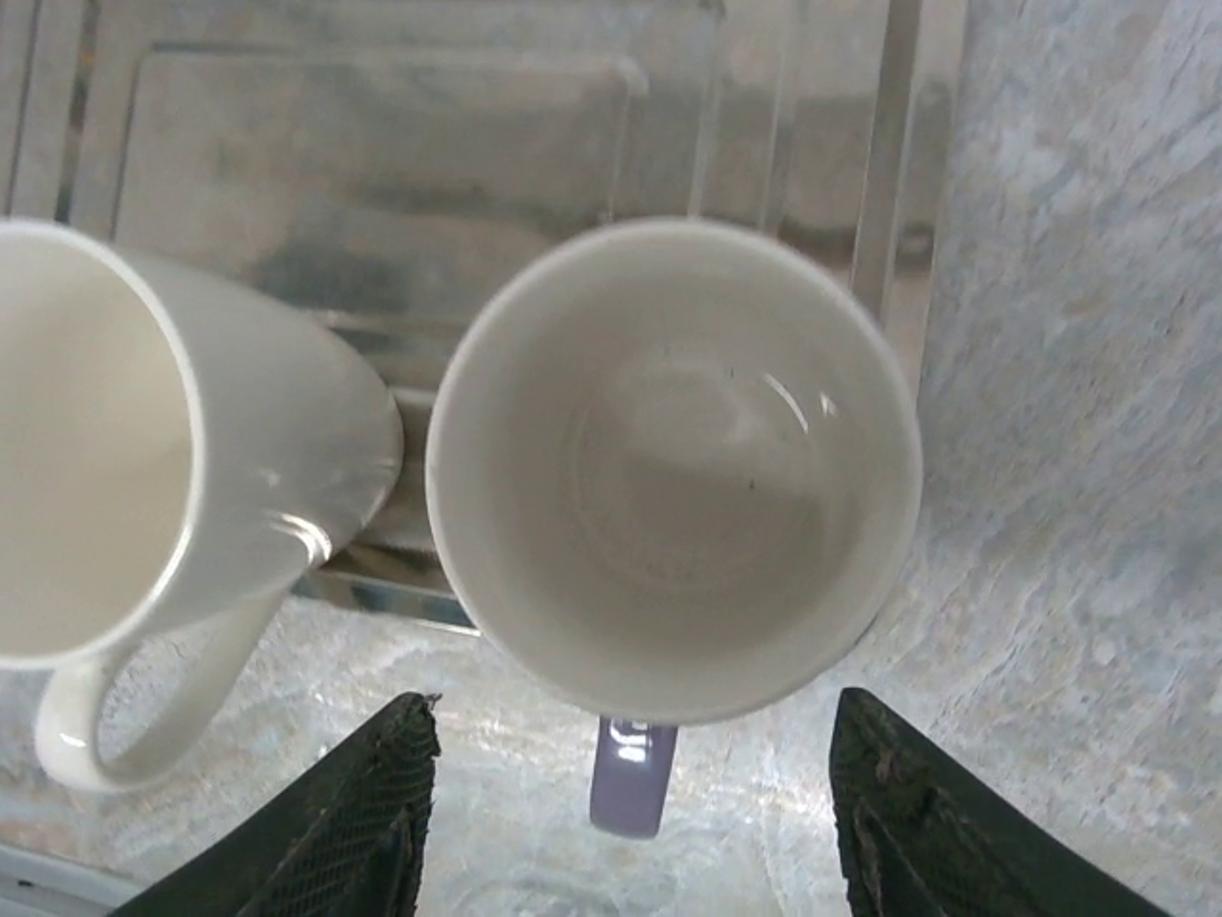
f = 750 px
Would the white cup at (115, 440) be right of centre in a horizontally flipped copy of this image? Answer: yes
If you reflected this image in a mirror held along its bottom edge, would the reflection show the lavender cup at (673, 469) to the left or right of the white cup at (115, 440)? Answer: right
